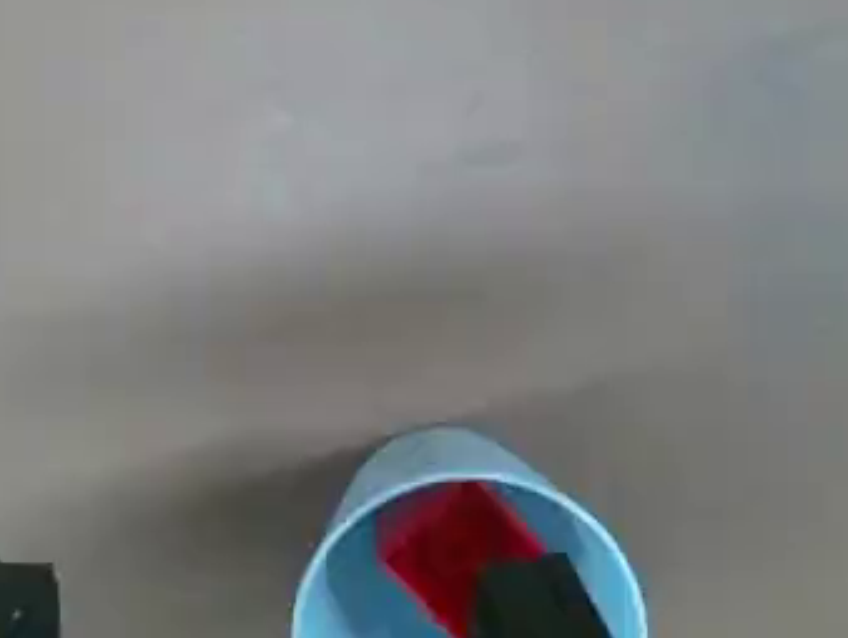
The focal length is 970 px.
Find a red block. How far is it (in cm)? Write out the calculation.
Location: (442, 551)
Edges: (409, 595), (508, 502)
Size in the image = √((508 − 409)² + (595 − 502)²) = 136 px
True size ≈ 3.2 cm
Depth = focal length × true size ÷ size in the image = 970 × 3.2 ÷ 136 = 22.8 cm
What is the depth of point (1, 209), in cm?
28.6
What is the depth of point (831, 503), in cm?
28.8
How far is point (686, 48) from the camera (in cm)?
27.8
